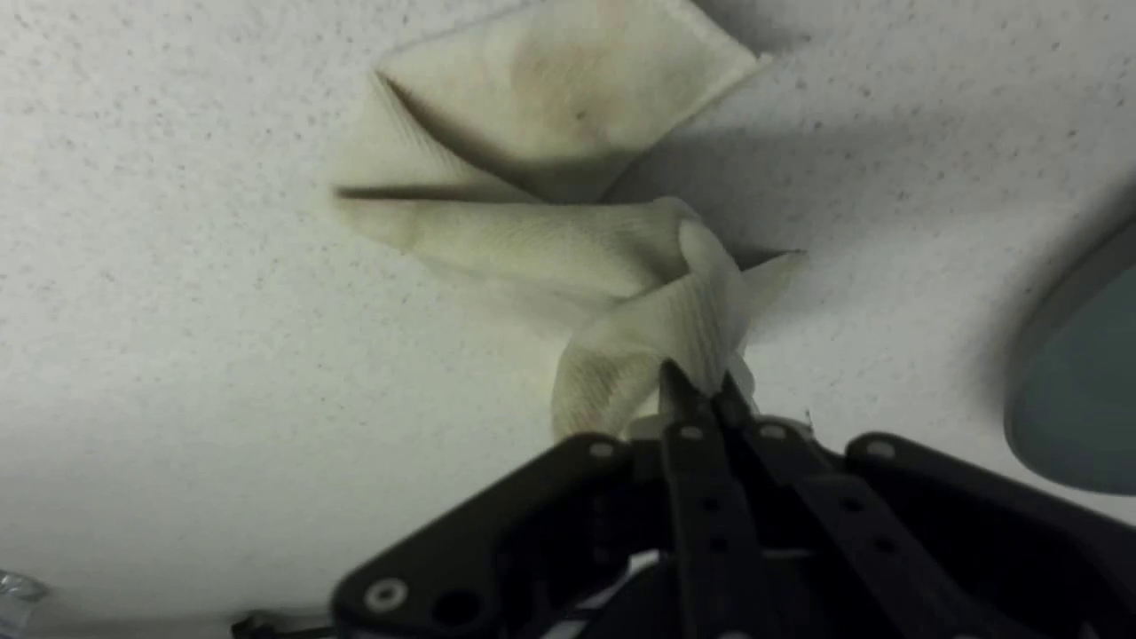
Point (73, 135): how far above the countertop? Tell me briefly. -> Its height is 0.0 cm.
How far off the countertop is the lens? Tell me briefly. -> The camera is at 19.6 cm.
